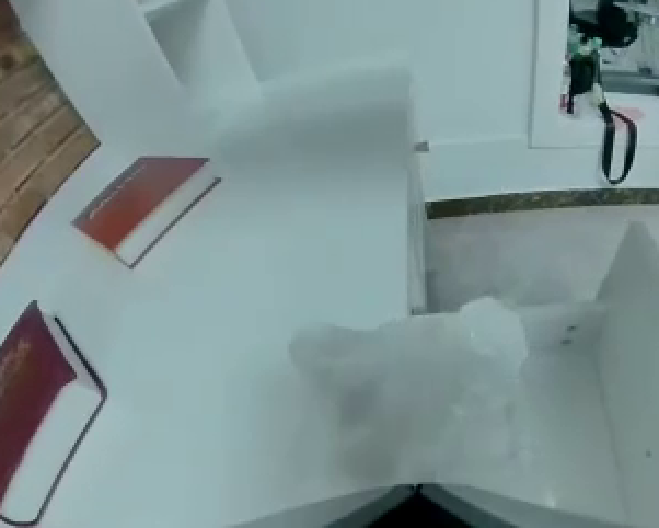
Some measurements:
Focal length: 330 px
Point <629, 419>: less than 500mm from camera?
Yes.
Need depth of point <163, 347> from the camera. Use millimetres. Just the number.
288
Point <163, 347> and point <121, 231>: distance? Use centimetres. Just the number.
19.8
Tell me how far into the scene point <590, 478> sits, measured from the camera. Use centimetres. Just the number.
23.0
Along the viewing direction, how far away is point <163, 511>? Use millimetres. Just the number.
187
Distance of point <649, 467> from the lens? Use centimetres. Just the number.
16.9
